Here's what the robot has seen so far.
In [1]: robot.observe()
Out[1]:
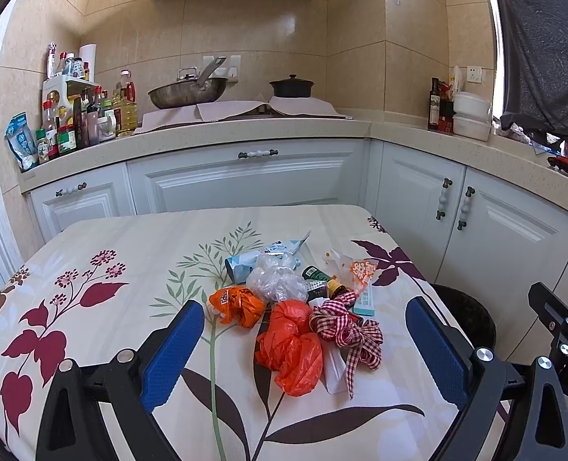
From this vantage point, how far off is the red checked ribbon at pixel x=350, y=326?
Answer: About 186mm.
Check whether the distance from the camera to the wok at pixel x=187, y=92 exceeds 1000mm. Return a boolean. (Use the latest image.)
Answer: False
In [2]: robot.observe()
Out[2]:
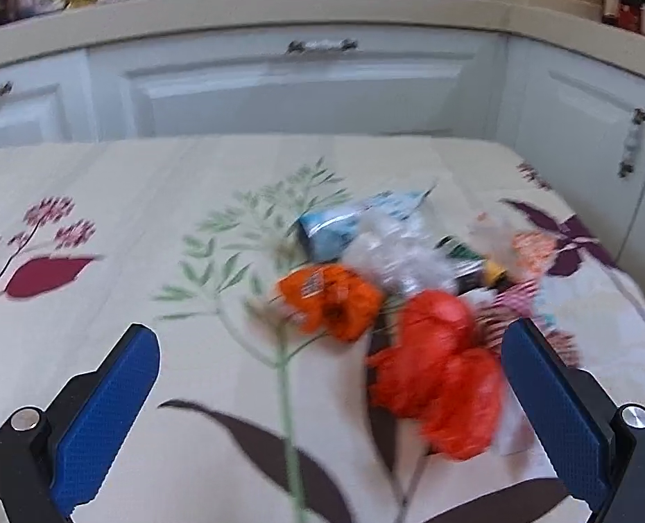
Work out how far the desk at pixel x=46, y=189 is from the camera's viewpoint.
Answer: I'd say 387mm.
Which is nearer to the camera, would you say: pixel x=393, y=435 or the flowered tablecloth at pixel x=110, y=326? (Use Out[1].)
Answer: Pixel x=393, y=435 is nearer.
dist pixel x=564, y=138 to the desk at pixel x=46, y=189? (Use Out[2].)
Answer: Just about 823mm.
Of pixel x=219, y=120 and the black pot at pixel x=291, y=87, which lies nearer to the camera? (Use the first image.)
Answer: Should be pixel x=219, y=120.
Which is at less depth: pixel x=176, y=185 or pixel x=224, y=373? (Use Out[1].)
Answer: That's pixel x=224, y=373.
